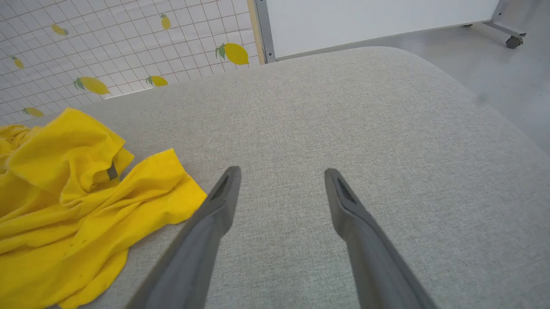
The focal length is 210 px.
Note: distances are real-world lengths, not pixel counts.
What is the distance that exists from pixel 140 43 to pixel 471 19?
1.46 meters

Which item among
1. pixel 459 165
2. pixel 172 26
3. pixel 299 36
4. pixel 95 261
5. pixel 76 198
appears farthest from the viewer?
pixel 299 36

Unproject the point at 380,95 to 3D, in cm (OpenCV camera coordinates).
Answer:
(13.6, -7.6, 27.6)

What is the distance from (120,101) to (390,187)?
0.43 meters

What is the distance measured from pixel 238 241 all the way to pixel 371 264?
12.6 centimetres

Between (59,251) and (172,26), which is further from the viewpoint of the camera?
(172,26)

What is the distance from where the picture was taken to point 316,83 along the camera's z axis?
0.31m

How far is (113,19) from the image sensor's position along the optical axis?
0.67 meters

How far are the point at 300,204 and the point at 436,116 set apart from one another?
0.20 m

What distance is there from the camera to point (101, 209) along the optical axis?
176 mm

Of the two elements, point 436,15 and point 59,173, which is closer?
point 59,173

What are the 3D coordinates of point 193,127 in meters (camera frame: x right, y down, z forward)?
(-0.106, -0.034, 0.270)

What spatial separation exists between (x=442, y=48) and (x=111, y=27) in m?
1.42

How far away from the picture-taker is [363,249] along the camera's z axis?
2.62 inches

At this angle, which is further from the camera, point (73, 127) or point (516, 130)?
point (516, 130)

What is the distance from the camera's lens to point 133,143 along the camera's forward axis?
26.6 centimetres

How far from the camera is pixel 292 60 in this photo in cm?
37.9

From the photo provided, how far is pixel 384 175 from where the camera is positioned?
0.20 metres

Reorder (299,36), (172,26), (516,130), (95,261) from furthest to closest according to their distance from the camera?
(299,36) > (172,26) > (516,130) > (95,261)

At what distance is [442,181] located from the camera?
0.20 metres

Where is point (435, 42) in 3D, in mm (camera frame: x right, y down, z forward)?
(812, -572, 1061)

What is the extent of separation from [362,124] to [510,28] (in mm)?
1328

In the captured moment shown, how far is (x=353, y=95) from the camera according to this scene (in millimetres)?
278
